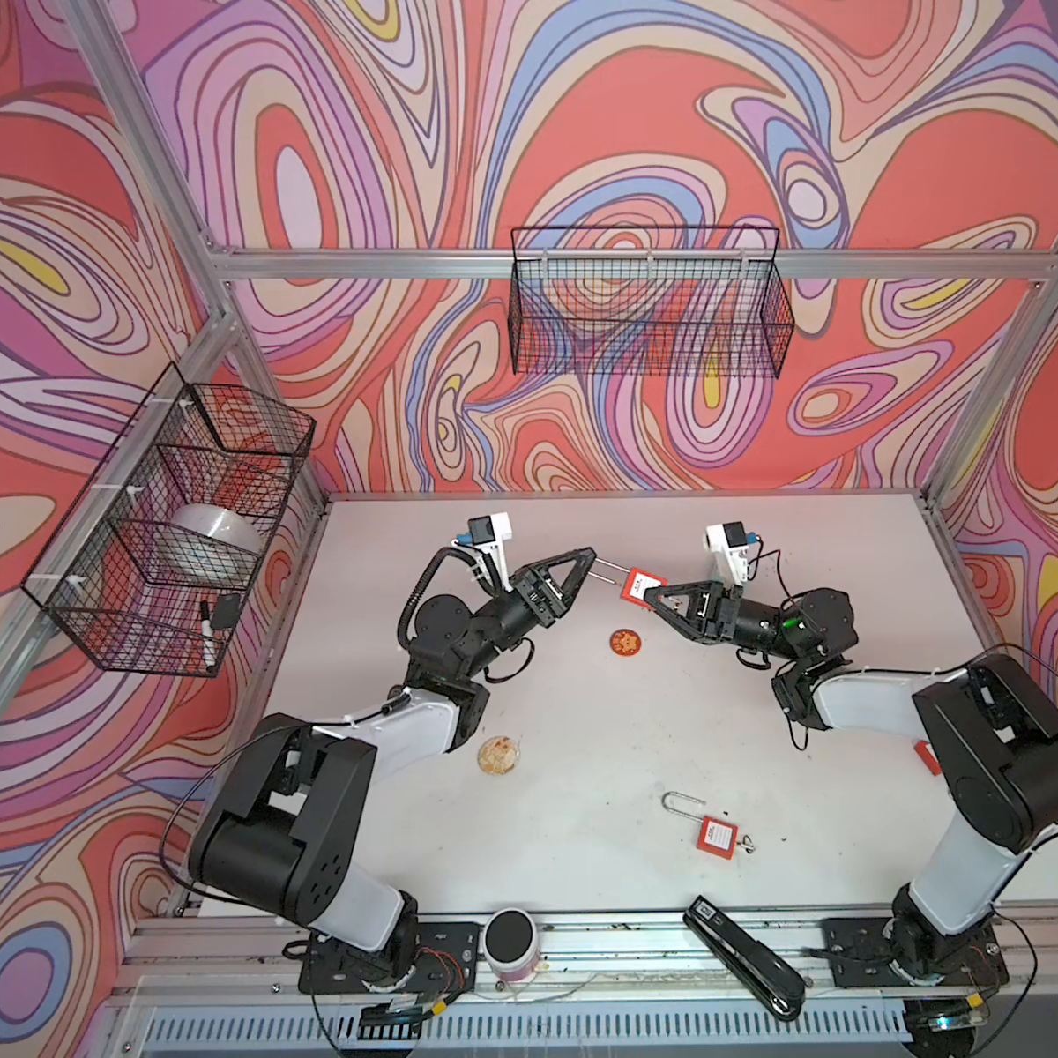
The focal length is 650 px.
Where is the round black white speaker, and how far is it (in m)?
(510, 935), 0.714 m
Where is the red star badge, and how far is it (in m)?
(626, 643), 1.023 m
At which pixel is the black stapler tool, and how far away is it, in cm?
(777, 987), 67.6 cm
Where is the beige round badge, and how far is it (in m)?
(497, 756), 0.898 m
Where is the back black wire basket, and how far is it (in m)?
(689, 301), 1.004 m
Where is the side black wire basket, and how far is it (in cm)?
(146, 573), 75.5 cm
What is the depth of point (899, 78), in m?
0.790
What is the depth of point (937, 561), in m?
1.152
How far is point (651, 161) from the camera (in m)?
0.860
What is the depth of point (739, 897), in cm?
79.4
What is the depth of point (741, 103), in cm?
81.2
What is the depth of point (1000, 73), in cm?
78.4
